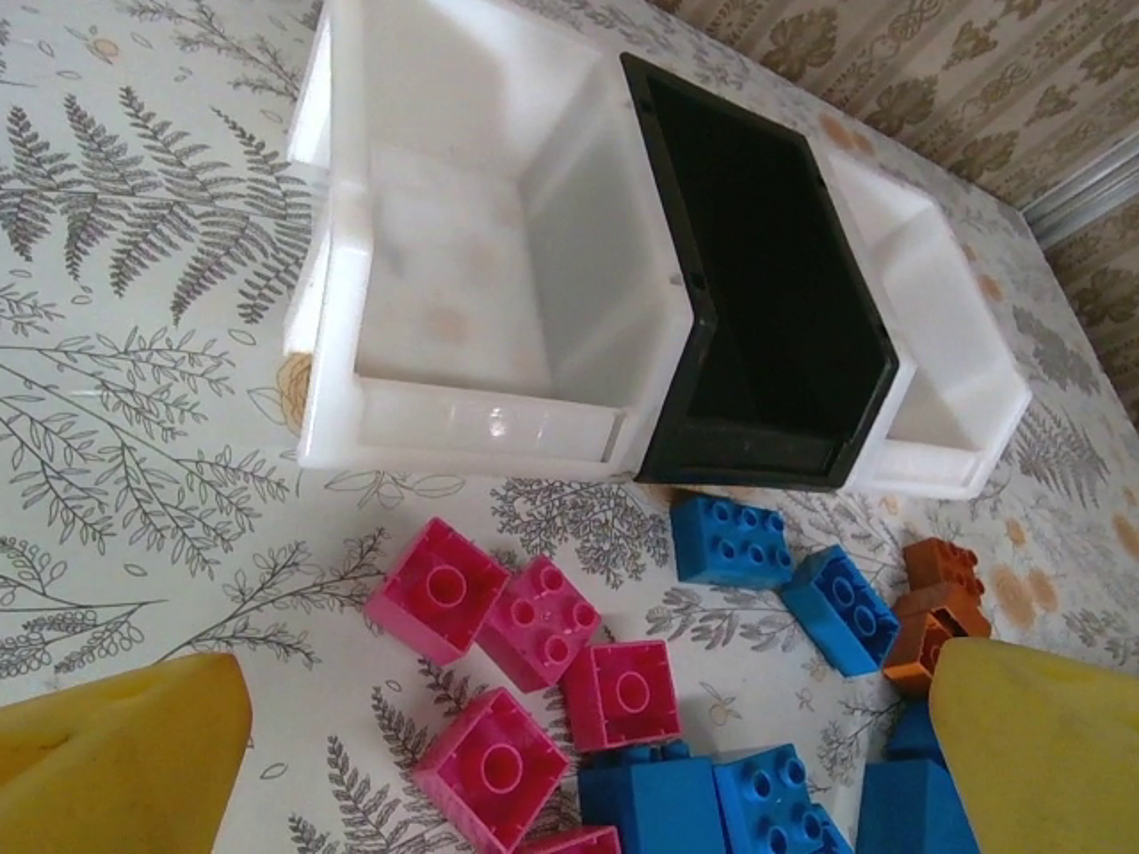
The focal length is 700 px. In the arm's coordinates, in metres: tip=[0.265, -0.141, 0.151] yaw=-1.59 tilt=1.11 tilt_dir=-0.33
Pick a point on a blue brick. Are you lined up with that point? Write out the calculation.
Blue brick: at (730, 543)
Spot straight below the gripper: (331, 779)
Offset right in the picture ≈ 0.137 m
Offset up in the picture ≈ 0.091 m
Picture right, in the arm's axes = (cos(yaw), sin(yaw)) = (cos(-1.59), sin(-1.59)) = (-0.019, -1.000)
Picture up, in the arm's axes = (-sin(yaw), cos(yaw)) = (1.000, -0.019)
Move = offset right × picture right + offset up × picture up = 0.137 × (-0.019, -1.000) + 0.091 × (1.000, -0.019) = (0.088, -0.139) m
New position = tip + move = (0.265, -0.141) + (0.088, -0.139) = (0.353, -0.280) m
Distance to move = √(0.088² + (-0.139)²) = 0.165 m
Lined up (within 0.02 m)? 0.165 ≥ 0.02, so no
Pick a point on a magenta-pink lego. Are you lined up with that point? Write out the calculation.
Magenta-pink lego: at (492, 769)
Spot straight below the gripper: (331, 779)
Offset right in the picture ≈ 0.041 m
Offset up in the picture ≈ 0.003 m
Picture right, in the arm's axes = (cos(yaw), sin(yaw)) = (cos(-1.59), sin(-1.59)) = (-0.019, -1.000)
Picture up, in the arm's axes = (-sin(yaw), cos(yaw)) = (1.000, -0.019)
Move = offset right × picture right + offset up × picture up = 0.041 × (-0.019, -1.000) + 0.003 × (1.000, -0.019) = (0.002, -0.041) m
New position = tip + move = (0.265, -0.141) + (0.002, -0.041) = (0.267, -0.182) m
Distance to move = √(0.002² + (-0.041)²) = 0.041 m
Lined up (within 0.02 m)? 0.041 ≥ 0.02, so no
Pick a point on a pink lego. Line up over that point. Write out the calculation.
Pink lego: at (618, 684)
Spot straight below the gripper: (331, 779)
Offset right in the picture ≈ 0.082 m
Offset up in the picture ≈ 0.031 m
Picture right, in the arm's axes = (cos(yaw), sin(yaw)) = (cos(-1.59), sin(-1.59)) = (-0.019, -1.000)
Picture up, in the arm's axes = (-sin(yaw), cos(yaw)) = (1.000, -0.019)
Move = offset right × picture right + offset up × picture up = 0.082 × (-0.019, -1.000) + 0.031 × (1.000, -0.019) = (0.029, -0.083) m
New position = tip + move = (0.265, -0.141) + (0.029, -0.083) = (0.294, -0.224) m
Distance to move = √(0.029² + (-0.083)²) = 0.088 m
Already lined up (within 0.02 m)? 0.088 ≥ 0.02, so no
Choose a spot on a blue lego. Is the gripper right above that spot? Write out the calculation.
Blue lego: at (837, 605)
Spot straight below the gripper: (331, 779)
Offset right in the picture ≈ 0.199 m
Offset up in the picture ≈ 0.075 m
Picture right, in the arm's axes = (cos(yaw), sin(yaw)) = (cos(-1.59), sin(-1.59)) = (-0.019, -1.000)
Picture up, in the arm's axes = (-sin(yaw), cos(yaw)) = (1.000, -0.019)
Move = offset right × picture right + offset up × picture up = 0.199 × (-0.019, -1.000) + 0.075 × (1.000, -0.019) = (0.071, -0.200) m
New position = tip + move = (0.265, -0.141) + (0.071, -0.200) = (0.336, -0.341) m
Distance to move = √(0.071² + (-0.200)²) = 0.212 m
Lined up (within 0.02 m)? 0.212 ≥ 0.02, so no
